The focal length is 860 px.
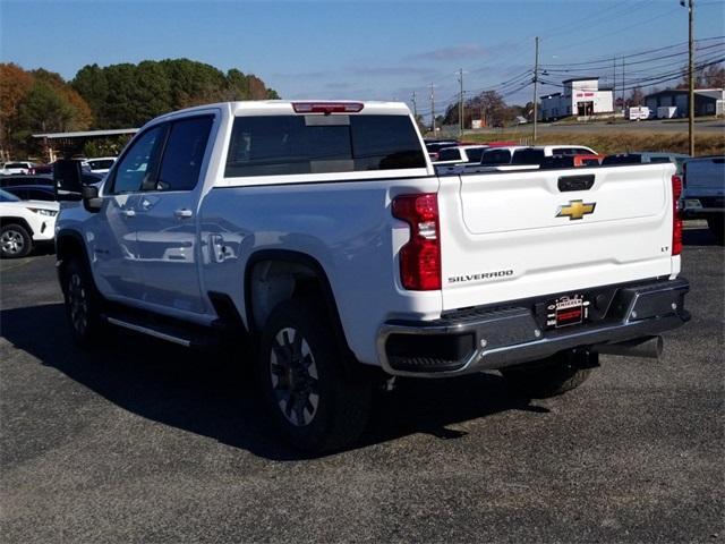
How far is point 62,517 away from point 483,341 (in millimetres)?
2250

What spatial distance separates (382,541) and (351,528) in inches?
8.0

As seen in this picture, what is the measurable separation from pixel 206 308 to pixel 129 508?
191 centimetres

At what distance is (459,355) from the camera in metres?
4.10

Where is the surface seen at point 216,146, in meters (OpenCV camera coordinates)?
(-1.00, -0.86, 5.89)

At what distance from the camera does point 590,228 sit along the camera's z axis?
4621 mm

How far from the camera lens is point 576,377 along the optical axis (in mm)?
5738

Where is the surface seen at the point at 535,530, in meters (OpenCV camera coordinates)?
(0.77, 1.15, 3.82)

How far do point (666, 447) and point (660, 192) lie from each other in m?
1.44

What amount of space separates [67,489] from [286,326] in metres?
1.46

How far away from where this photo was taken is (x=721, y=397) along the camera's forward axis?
568cm

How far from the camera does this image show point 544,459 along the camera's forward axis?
15.3 ft

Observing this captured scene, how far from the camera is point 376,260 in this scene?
4227 millimetres

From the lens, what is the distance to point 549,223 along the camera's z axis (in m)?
4.45

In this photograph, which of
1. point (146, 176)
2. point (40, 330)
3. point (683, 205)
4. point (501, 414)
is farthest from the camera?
point (683, 205)

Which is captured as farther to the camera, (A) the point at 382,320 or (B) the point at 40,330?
(B) the point at 40,330

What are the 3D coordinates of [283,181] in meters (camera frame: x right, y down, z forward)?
(-0.55, -0.63, 6.00)

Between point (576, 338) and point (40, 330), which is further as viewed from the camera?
point (40, 330)

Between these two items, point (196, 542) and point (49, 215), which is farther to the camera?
point (49, 215)

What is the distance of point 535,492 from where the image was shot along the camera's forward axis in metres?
4.23

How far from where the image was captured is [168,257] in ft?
20.5

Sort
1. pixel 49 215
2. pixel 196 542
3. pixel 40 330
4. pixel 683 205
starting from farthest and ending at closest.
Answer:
pixel 49 215
pixel 683 205
pixel 40 330
pixel 196 542

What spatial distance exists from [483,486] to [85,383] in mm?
3771
